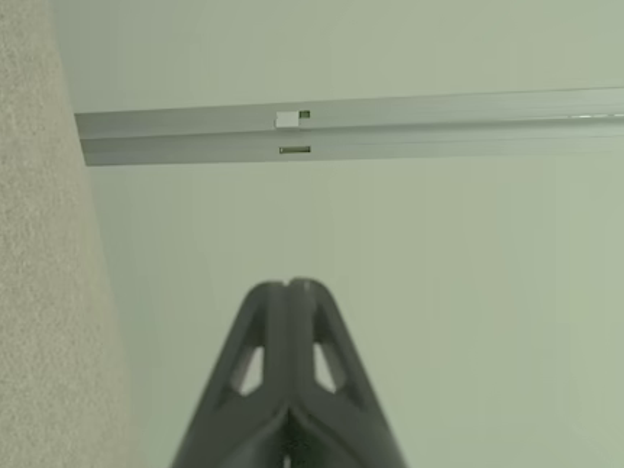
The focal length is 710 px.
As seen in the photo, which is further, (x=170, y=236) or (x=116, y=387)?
(x=170, y=236)

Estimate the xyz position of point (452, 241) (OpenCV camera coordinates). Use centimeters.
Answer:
(16.3, 0.7, 81.0)

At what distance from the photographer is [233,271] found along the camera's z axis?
85.5 cm

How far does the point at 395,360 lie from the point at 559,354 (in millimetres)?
198

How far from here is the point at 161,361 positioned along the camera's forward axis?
3.042ft

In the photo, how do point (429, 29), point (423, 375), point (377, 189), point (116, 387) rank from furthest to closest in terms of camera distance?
point (423, 375), point (377, 189), point (429, 29), point (116, 387)

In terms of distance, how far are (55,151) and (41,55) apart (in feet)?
0.17

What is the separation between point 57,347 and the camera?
361mm

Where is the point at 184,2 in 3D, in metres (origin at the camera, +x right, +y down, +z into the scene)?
(-0.123, -0.231, 0.696)

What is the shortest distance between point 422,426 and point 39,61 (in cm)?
73.8

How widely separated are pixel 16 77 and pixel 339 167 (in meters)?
0.48

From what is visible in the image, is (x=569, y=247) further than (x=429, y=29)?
Yes

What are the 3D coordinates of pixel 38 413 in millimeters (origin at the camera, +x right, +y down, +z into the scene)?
(-131, 87, 331)

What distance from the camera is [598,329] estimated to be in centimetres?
85.8

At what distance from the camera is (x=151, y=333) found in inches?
35.66

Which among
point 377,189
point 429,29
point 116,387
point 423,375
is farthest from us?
point 423,375

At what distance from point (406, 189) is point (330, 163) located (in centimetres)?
8.8

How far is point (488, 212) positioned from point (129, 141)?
0.41 metres

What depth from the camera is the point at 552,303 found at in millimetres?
843

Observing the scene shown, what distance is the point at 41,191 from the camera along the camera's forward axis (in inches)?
13.94

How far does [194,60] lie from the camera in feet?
2.38

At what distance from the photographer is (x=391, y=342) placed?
88.3 cm

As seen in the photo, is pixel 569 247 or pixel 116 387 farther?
pixel 569 247
